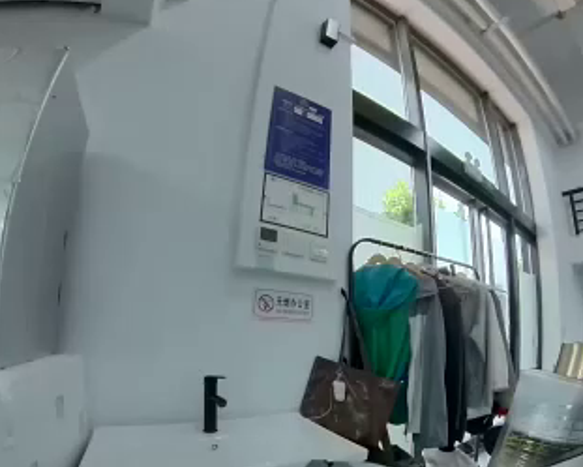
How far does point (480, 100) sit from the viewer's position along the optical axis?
363.6 cm

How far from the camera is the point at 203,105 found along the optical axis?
1149 millimetres

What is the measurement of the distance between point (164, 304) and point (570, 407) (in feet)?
3.17

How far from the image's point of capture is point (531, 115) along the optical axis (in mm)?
3894

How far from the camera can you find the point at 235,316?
95.8 centimetres

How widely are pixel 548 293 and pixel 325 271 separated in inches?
150.52

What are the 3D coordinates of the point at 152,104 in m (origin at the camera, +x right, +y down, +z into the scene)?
(-0.516, -0.509, 1.059)

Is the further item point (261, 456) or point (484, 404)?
point (484, 404)

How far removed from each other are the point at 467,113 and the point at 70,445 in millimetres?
4338

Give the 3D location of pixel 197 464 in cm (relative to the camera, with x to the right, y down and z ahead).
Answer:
(-23.5, 50.5, 49.1)

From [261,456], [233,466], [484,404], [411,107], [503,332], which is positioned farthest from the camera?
[411,107]

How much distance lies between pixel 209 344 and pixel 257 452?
1.335 feet

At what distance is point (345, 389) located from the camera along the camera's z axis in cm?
91.0

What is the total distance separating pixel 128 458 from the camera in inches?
18.68

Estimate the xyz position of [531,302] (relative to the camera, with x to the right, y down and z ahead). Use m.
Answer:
(3.120, 0.692, 2.886)

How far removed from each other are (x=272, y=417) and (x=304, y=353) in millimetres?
277

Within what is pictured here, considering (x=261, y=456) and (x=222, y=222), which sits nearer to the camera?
(x=261, y=456)

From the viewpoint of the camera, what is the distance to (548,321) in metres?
2.80

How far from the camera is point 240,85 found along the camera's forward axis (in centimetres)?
125.1

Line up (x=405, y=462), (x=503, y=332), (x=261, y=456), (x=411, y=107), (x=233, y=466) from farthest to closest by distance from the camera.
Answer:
(x=411, y=107) → (x=503, y=332) → (x=405, y=462) → (x=261, y=456) → (x=233, y=466)

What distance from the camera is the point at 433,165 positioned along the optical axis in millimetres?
2293

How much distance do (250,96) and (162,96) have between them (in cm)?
35.8

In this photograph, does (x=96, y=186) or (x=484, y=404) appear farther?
(x=484, y=404)
